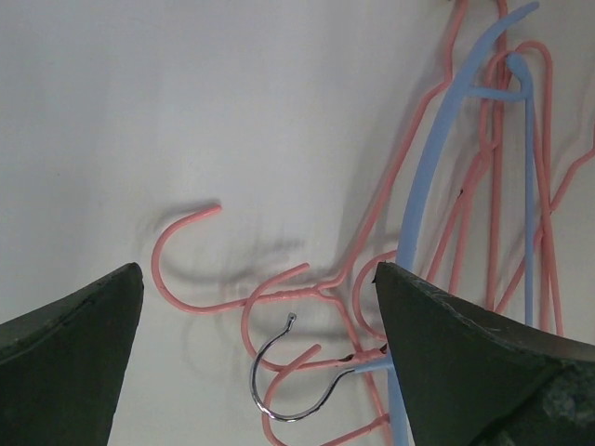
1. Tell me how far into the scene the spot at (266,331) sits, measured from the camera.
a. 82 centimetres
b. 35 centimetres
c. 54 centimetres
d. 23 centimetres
d. 23 centimetres
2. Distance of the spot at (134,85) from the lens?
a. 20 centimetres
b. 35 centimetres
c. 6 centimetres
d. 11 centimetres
a. 20 centimetres
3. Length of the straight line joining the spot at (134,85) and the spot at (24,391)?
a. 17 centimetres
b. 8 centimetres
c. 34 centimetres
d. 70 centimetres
a. 17 centimetres
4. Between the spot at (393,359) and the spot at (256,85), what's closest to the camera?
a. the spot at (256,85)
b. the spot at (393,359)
b. the spot at (393,359)
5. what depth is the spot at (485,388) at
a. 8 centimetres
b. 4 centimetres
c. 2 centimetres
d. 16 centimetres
a. 8 centimetres
